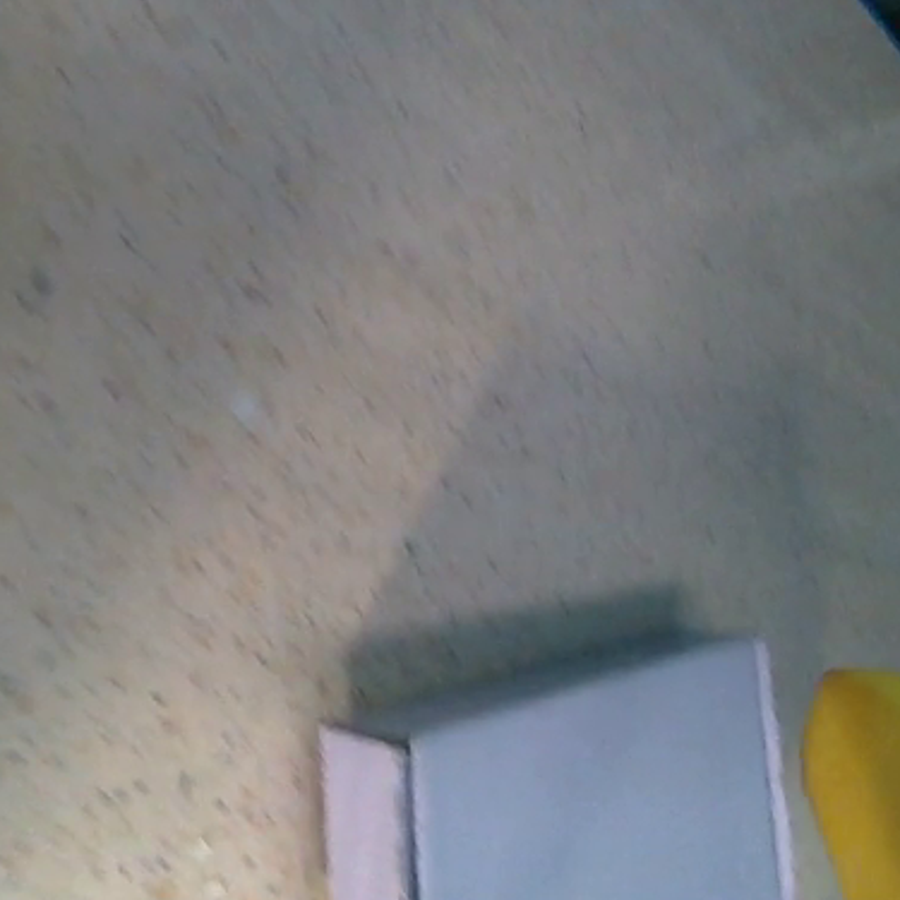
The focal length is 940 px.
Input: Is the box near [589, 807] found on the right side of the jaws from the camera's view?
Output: Yes
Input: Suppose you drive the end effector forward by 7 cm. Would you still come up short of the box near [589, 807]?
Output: Yes
